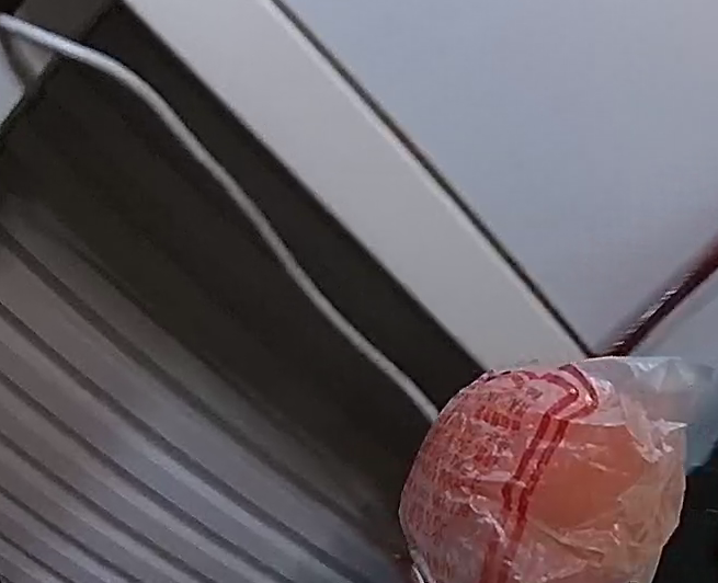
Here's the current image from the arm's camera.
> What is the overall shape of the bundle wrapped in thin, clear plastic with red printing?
It is rounded, roughly like a ball.
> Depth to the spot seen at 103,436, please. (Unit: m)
0.452 m
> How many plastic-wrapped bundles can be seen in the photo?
There is one plastic-wrapped bundle.
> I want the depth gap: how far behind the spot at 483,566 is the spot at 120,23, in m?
0.188 m
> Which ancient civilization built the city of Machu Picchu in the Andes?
The Inca built Machu Picchu.
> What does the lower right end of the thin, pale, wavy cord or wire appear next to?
It appears next to the reddish-orange item in the crinkled wrapping.
